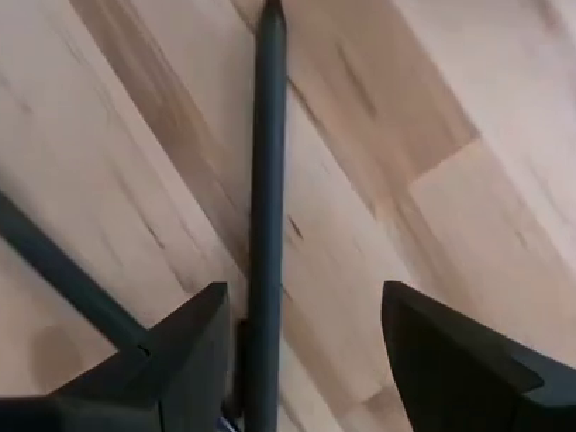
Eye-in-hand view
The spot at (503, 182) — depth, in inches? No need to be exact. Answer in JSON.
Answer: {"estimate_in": 6}
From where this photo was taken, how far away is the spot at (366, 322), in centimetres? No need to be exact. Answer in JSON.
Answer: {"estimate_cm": 14}
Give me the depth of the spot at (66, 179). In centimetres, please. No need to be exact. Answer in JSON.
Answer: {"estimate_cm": 14}
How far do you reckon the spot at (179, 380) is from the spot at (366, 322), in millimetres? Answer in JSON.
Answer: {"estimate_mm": 90}
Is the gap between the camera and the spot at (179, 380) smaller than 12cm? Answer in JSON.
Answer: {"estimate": true}
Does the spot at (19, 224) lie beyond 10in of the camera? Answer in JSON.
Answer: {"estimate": false}
